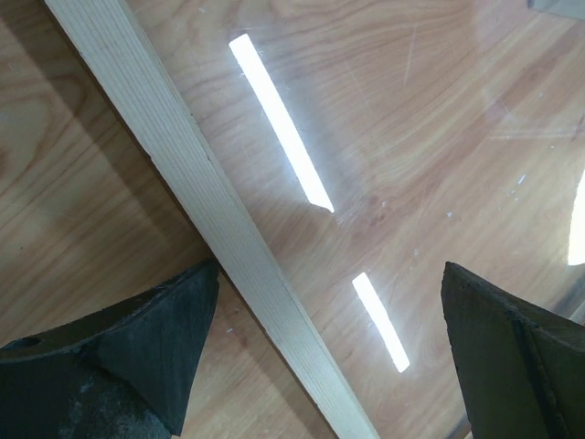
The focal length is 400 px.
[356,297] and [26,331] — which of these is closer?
[26,331]

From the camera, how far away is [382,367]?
0.713ft

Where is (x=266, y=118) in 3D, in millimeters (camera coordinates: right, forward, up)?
(-10, 154, 39)

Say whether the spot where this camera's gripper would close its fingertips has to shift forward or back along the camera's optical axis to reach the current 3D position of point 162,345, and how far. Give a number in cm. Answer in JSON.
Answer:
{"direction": "back", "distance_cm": 4.4}

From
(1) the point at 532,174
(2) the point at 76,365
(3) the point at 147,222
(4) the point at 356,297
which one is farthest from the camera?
(1) the point at 532,174

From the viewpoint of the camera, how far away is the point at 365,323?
20.4 cm

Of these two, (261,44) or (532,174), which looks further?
(532,174)

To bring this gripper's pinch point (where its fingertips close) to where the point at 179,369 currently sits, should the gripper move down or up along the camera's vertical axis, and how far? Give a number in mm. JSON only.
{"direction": "down", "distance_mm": 24}

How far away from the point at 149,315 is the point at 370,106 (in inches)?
5.07

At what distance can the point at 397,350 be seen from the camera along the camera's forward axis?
220 millimetres

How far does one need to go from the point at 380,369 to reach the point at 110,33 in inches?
7.77

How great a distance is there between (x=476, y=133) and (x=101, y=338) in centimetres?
20.7

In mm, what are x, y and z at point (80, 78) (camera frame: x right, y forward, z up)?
(-63, 124, 42)

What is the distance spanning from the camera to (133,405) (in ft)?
0.296

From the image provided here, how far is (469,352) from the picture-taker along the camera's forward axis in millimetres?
115

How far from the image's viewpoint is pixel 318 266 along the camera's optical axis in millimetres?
181

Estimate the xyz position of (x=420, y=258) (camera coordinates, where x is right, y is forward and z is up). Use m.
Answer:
(0.071, 0.213, -0.022)

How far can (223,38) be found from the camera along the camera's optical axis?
0.462ft

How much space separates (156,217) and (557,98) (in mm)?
258

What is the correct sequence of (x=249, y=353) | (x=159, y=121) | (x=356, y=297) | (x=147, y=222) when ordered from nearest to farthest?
1. (x=159, y=121)
2. (x=147, y=222)
3. (x=249, y=353)
4. (x=356, y=297)

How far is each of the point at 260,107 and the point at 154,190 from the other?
49 mm

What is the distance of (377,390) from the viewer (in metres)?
0.219

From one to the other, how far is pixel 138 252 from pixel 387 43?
0.443 feet

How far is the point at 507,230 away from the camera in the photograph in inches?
9.79

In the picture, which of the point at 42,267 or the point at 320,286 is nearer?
the point at 42,267

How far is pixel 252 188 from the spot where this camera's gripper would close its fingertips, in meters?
0.043

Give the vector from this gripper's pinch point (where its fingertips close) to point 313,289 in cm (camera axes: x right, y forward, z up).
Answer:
(-0.3, 3.4, -1.4)
